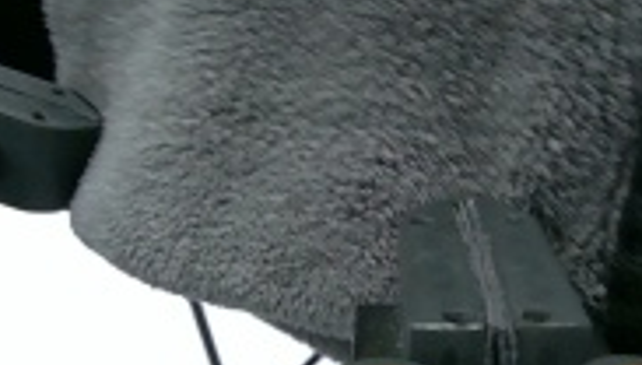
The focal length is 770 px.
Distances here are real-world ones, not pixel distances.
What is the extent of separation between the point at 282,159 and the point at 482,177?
4.5cm

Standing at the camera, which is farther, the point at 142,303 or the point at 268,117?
the point at 142,303

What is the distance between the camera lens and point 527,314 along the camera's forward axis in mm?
77

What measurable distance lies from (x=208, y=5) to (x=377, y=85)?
0.142 feet

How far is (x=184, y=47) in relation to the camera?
0.16 meters

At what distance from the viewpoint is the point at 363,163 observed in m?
0.14

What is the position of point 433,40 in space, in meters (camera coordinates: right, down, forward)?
(0.020, -0.025, 0.137)

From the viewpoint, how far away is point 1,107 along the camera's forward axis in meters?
0.17

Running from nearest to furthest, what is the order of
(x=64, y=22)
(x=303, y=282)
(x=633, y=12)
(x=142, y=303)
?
1. (x=633, y=12)
2. (x=303, y=282)
3. (x=64, y=22)
4. (x=142, y=303)

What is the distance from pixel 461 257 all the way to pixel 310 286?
0.05 meters

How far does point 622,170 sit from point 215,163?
0.263ft

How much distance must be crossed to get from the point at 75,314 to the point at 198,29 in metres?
0.35

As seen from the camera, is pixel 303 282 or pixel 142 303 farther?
pixel 142 303

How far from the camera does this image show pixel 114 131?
0.566ft

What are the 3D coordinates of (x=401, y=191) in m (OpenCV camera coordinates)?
(0.014, 0.002, 0.131)

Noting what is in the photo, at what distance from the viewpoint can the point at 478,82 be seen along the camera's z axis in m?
0.12

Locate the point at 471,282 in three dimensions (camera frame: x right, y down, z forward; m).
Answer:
(0.017, 0.011, 0.085)

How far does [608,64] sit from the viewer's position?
0.393 feet

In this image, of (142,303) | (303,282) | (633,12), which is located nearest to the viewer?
(633,12)

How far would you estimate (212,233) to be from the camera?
15.8 cm

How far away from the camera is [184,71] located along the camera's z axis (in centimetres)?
16.2

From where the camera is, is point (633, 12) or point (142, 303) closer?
point (633, 12)
